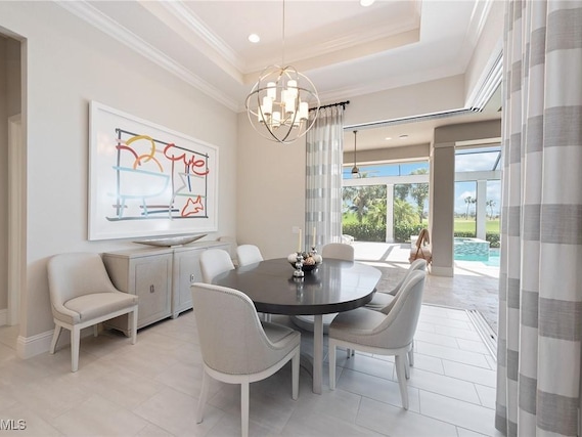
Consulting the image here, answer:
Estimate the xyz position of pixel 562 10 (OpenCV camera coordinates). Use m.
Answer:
(0.98, -0.75, 0.98)

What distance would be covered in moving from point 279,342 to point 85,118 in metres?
2.68

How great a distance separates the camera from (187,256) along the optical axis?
10.2ft

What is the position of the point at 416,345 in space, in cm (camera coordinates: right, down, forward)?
(118, 120, 251)

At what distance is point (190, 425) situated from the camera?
4.86ft

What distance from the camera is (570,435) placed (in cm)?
98

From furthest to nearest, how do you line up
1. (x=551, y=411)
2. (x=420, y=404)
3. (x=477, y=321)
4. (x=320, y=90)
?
(x=320, y=90) > (x=477, y=321) > (x=420, y=404) > (x=551, y=411)

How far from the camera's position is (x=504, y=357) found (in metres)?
1.52

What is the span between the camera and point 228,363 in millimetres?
1386

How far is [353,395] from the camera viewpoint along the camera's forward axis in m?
1.78

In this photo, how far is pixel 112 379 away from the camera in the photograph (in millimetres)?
1865

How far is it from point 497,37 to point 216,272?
303 centimetres

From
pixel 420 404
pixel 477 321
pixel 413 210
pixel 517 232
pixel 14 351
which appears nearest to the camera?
pixel 517 232

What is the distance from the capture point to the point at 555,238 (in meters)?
1.01

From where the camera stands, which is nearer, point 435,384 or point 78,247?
point 435,384

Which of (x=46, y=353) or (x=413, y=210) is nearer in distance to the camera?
(x=46, y=353)

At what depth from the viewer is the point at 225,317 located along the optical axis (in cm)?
131

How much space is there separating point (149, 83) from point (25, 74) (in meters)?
1.20

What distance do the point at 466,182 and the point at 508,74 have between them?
637cm

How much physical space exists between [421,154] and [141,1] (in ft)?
21.9

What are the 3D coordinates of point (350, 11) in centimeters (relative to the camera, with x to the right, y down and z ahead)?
(62, -217, 278)

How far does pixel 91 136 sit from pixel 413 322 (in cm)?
315

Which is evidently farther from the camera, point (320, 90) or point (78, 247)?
point (320, 90)
